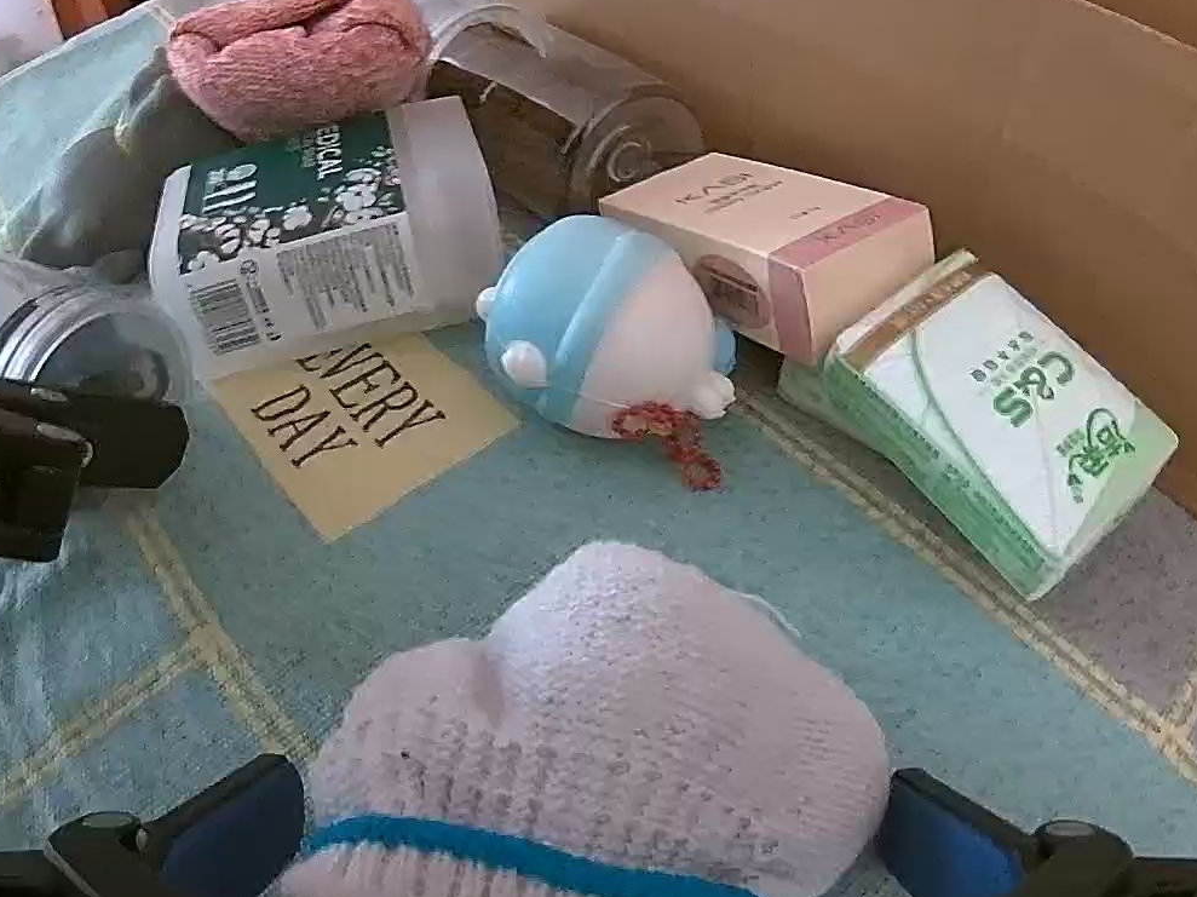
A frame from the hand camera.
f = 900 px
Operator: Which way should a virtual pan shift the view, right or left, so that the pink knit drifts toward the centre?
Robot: left
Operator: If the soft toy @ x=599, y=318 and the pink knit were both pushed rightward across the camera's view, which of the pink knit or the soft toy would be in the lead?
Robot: the soft toy
